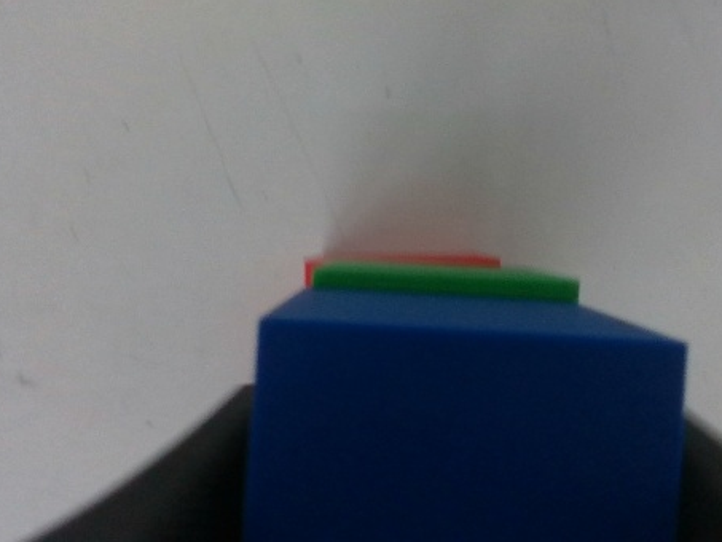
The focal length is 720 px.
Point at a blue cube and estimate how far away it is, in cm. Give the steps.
Location: (466, 415)
Edge pixels: (254, 416), (681, 416)
Size in pixels = 681 − 254 = 427 px
Real size ≈ 5.9 cm
Distance from the camera = focal length × real size / size in pixels = 720 × 5.9 / 427 = 9.9 cm
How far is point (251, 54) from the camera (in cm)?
23.3
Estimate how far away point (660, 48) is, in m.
0.241
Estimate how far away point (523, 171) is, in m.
0.240
